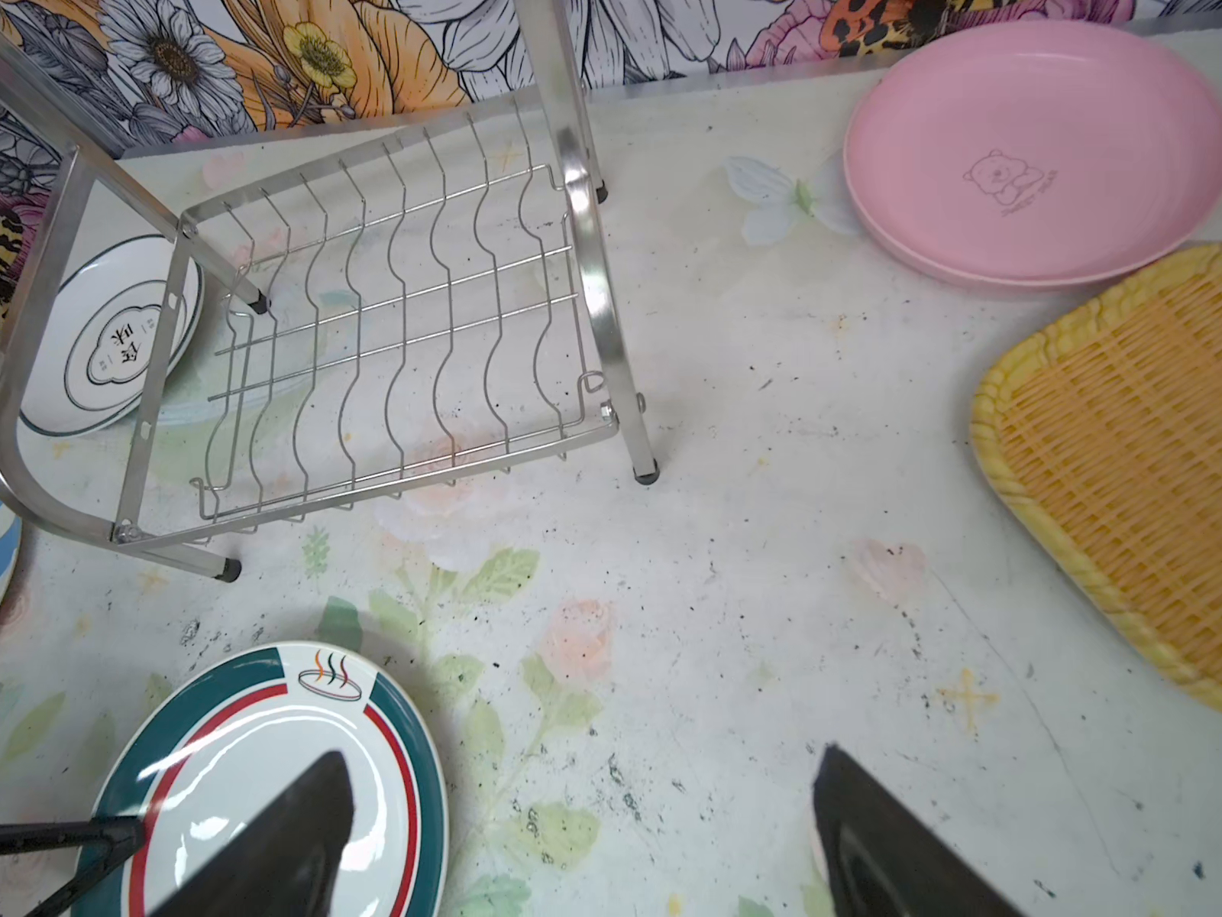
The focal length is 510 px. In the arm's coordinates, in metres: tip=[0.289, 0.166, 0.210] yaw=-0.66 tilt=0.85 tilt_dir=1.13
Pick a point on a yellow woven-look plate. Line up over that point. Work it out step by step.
Yellow woven-look plate: at (1153, 415)
Where the gripper would land: (664, 719)
Offset right in the image ≈ 0.255 m
Offset up in the image ≈ 0.133 m
Image right, in the arm's axes = (cos(yaw), sin(yaw)) = (cos(-0.66), sin(-0.66)) = (0.790, -0.613)
Image up, in the arm's axes = (-sin(yaw), cos(yaw)) = (0.613, 0.790)
Move = offset right * image right + offset up * image up = 0.255 * (0.790, -0.613) + 0.133 * (0.613, 0.790) = (0.283, -0.051) m
Goal = tip + move = (0.289, 0.166) + (0.283, -0.051) = (0.572, 0.115) m
Distance to move = sqrt(0.283^2 + (-0.051)^2) = 0.288 m
Lined up before the move (within 0.02 m)? 0.288 >= 0.02, so no
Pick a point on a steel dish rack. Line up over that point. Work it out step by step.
Steel dish rack: at (415, 354)
Where the gripper would land: (664, 719)
Offset right in the image ≈ -0.177 m
Offset up in the image ≈ 0.244 m
Image right, in the arm's axes = (cos(yaw), sin(yaw)) = (cos(-0.66), sin(-0.66)) = (0.790, -0.613)
Image up, in the arm's axes = (-sin(yaw), cos(yaw)) = (0.613, 0.790)
Move = offset right * image right + offset up * image up = -0.177 * (0.790, -0.613) + 0.244 * (0.613, 0.790) = (0.010, 0.301) m
Goal = tip + move = (0.289, 0.166) + (0.010, 0.301) = (0.299, 0.467) m
Distance to move = sqrt(0.010^2 + 0.301^2) = 0.301 m
Lined up before the move (within 0.02 m)? 0.301 >= 0.02, so no
